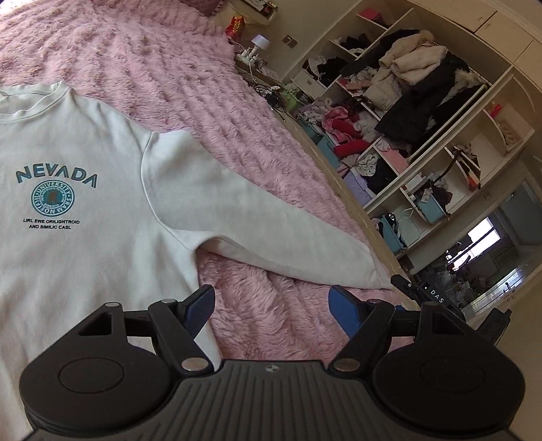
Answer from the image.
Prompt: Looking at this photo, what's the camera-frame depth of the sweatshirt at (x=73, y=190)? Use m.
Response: 0.20 m

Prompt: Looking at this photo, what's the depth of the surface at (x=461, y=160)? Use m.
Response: 1.54 m

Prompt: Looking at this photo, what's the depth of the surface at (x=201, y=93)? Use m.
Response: 0.58 m

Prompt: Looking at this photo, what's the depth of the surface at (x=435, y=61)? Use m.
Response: 1.48 m

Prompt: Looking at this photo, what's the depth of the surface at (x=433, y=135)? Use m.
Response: 1.50 m

